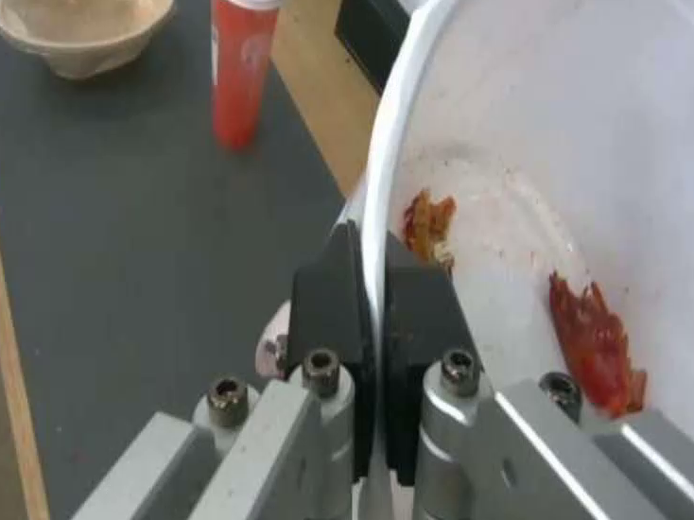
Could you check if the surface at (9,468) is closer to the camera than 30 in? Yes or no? No
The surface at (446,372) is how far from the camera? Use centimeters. Roughly 8.5 cm from the viewpoint.
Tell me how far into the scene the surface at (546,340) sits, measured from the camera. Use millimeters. 214 mm or so.
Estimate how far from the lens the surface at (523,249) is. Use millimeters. The depth is 218 mm.
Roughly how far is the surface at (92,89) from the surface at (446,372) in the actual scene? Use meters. They're about 0.643 m apart.
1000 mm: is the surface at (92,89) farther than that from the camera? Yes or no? No
